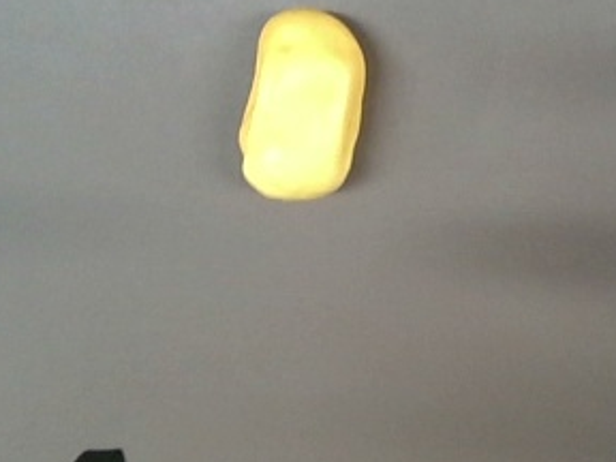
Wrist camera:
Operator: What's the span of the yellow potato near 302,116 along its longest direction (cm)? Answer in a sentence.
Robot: The estimated length of the yellow potato near 302,116 is 9 centimeters.
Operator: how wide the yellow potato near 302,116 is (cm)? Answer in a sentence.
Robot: The yellow potato near 302,116 is roughly 5 centimeters across.
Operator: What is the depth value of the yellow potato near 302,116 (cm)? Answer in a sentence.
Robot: From where the picture was taken, the yellow potato near 302,116 is about 38 centimeters away.
